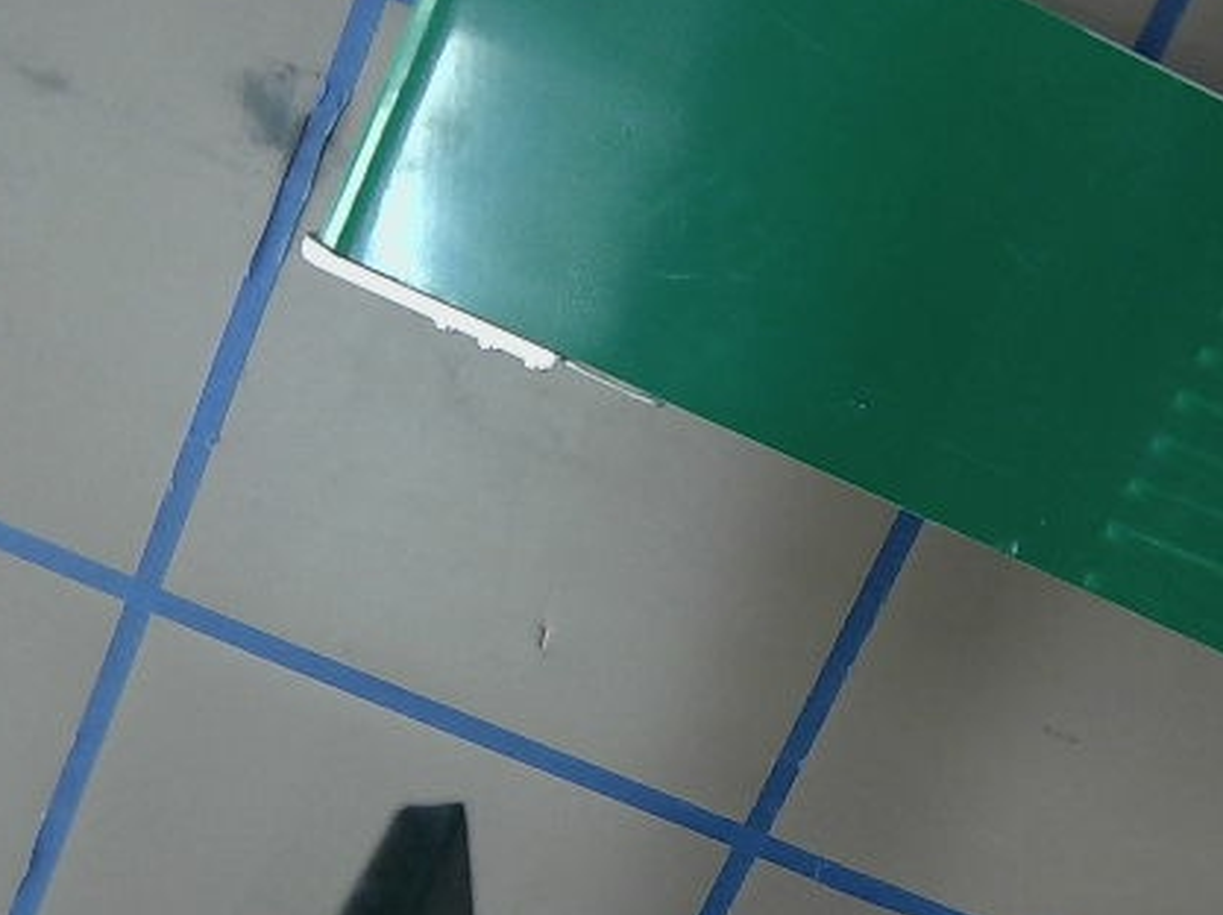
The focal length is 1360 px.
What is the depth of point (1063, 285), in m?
0.40
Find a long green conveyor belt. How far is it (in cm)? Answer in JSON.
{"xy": [711, 139], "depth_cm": 38.8}
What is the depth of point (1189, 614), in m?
0.42
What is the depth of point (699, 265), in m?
0.40
